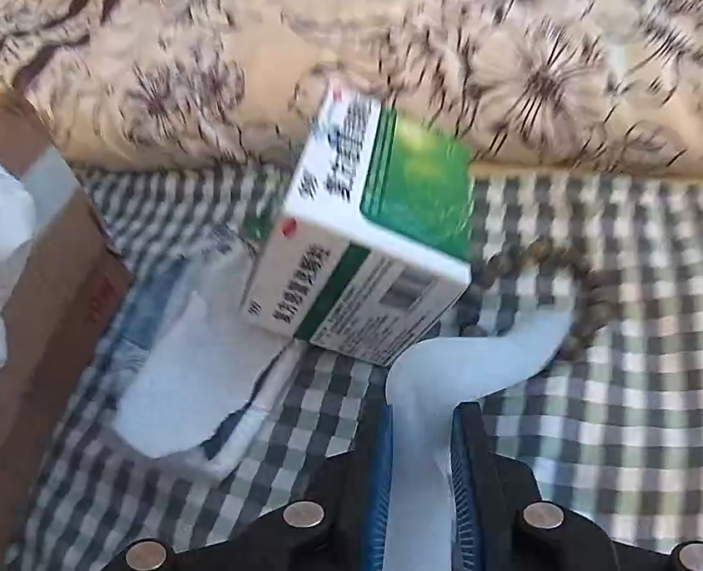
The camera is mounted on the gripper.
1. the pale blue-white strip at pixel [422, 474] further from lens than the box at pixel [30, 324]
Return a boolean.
False
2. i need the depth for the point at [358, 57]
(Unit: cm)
The camera is 30.1 centimetres from the point at [358, 57].
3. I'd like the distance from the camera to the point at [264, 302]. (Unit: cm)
21.8 centimetres.
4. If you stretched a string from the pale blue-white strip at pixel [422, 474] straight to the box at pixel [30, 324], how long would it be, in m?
Approximately 0.219 metres.
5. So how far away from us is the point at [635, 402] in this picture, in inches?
Approximately 7.9 inches.
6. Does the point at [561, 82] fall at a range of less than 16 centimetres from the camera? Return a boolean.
False
